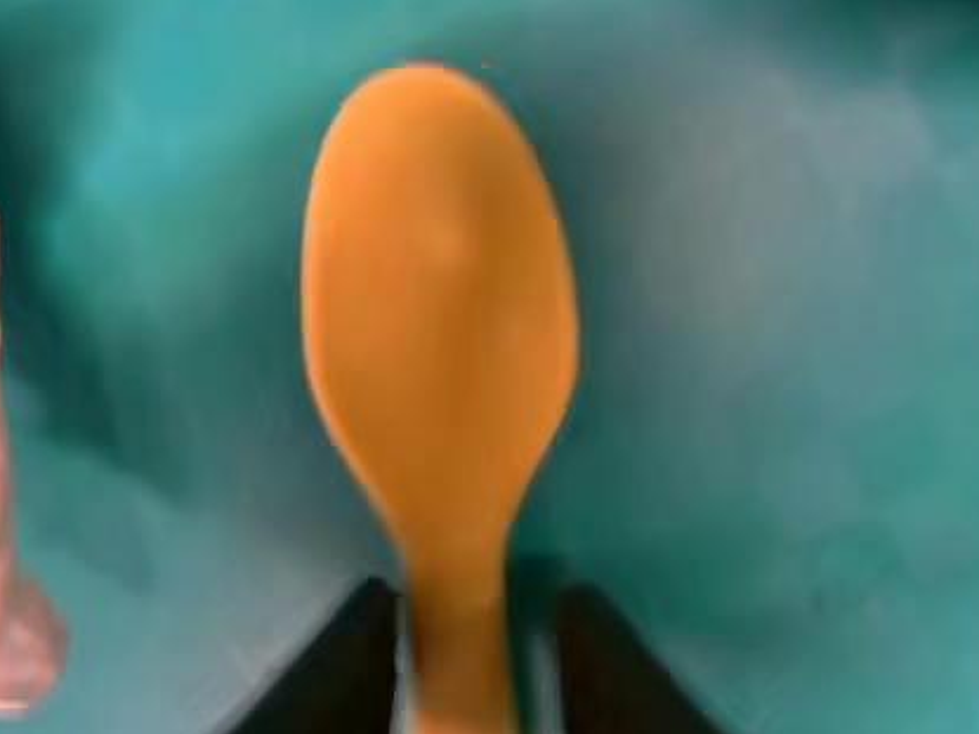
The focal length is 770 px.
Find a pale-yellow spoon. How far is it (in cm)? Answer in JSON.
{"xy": [442, 367], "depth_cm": 9.2}
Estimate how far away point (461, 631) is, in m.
0.10
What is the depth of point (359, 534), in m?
0.11
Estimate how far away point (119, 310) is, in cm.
10.6
